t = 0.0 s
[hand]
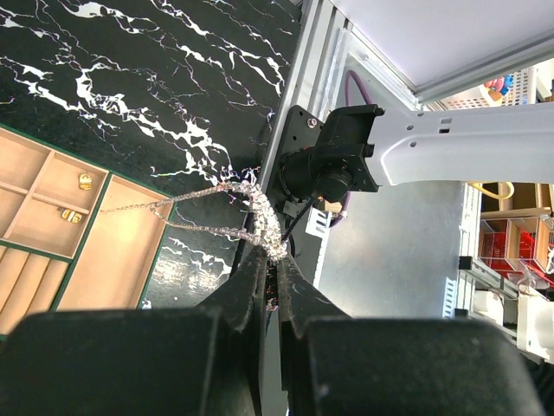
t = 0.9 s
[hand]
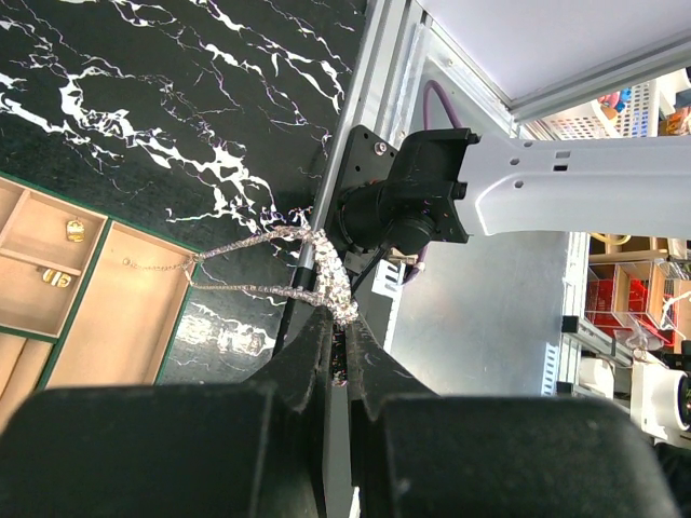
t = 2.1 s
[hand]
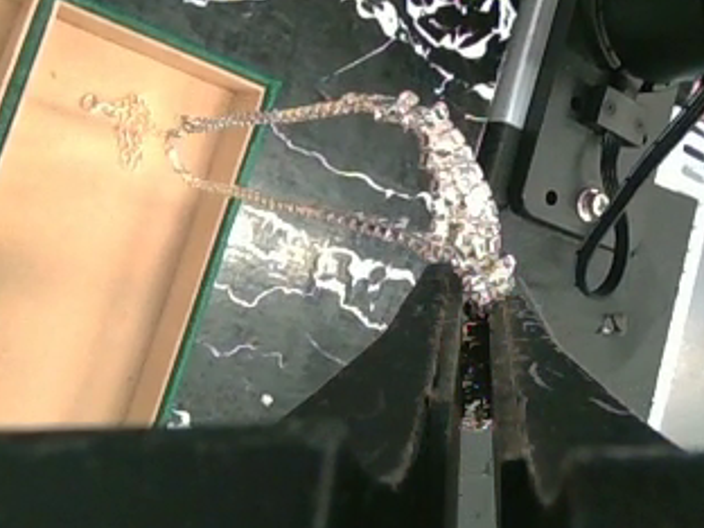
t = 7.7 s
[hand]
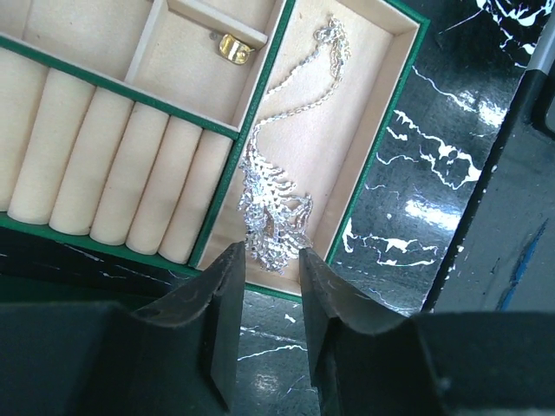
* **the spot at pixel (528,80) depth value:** 22 cm
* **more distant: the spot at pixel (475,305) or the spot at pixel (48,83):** the spot at pixel (475,305)
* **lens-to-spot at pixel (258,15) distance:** 16 cm
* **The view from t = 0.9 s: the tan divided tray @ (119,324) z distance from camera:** 30 cm
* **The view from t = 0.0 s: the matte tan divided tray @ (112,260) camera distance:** 32 cm
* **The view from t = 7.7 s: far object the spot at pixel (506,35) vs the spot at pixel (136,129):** the spot at pixel (506,35)
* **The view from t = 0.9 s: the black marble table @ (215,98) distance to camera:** 36 cm
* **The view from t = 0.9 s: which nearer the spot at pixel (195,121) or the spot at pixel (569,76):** the spot at pixel (195,121)
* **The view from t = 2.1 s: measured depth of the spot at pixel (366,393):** 9 cm
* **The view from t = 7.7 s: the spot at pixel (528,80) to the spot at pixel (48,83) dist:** 27 cm
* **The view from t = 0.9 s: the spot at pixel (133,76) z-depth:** 32 cm
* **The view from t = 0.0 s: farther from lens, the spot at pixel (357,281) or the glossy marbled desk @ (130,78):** the spot at pixel (357,281)
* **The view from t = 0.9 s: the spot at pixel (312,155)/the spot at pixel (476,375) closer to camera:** the spot at pixel (312,155)
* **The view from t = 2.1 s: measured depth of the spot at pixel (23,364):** 26 cm
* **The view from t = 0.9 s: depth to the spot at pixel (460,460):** 3 cm
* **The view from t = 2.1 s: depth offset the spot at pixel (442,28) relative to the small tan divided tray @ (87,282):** 5 cm
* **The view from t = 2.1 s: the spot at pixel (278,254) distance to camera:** 30 cm
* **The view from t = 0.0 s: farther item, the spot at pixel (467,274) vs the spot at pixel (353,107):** the spot at pixel (467,274)
